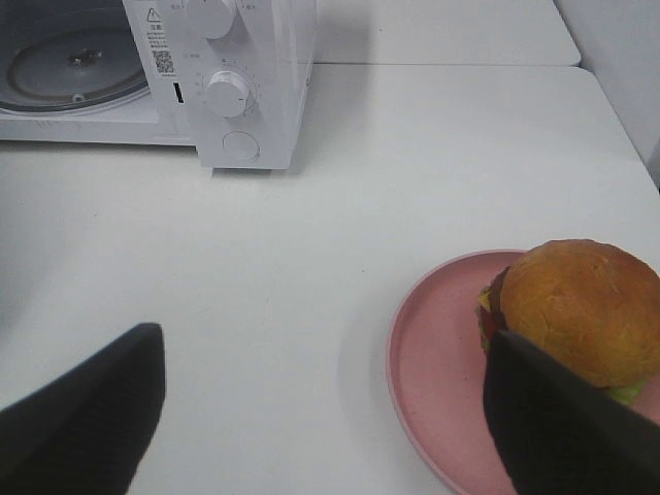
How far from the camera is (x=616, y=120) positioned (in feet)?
1.906

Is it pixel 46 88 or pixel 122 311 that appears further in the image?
pixel 46 88

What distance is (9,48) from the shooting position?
0.638m

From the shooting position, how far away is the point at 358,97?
63.0 cm

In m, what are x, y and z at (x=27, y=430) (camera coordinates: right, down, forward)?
(-0.042, 0.028, 0.073)

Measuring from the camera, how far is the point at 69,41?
644 millimetres

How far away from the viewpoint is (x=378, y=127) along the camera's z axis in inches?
23.05

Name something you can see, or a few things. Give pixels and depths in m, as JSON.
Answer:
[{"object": "burger", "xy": [580, 312], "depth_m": 0.296}, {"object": "pink plate", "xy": [433, 362], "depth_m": 0.371}]

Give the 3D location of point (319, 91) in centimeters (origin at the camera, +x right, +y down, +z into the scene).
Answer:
(-1.4, -17.1, 64.1)

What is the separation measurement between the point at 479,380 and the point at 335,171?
0.258 meters

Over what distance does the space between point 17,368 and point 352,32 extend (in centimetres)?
59.0

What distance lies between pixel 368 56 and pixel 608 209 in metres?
0.367

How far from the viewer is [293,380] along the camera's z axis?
374 millimetres

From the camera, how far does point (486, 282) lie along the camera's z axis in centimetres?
41.3

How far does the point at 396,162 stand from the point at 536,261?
240 millimetres

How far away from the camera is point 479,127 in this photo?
0.580 m

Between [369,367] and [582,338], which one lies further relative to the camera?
[369,367]

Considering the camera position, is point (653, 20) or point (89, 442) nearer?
point (89, 442)
